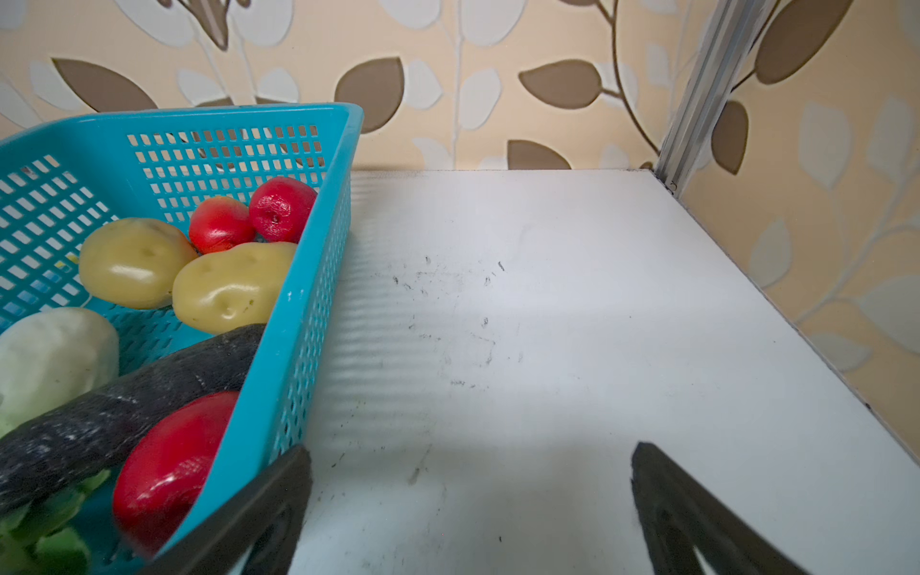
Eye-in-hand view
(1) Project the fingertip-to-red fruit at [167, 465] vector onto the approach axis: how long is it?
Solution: Looks like 2.1 cm.
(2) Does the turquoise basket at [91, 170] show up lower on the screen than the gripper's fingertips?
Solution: No.
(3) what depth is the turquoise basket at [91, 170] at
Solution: About 28.2 cm from the camera.
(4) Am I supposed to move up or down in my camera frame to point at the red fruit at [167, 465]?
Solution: Down.
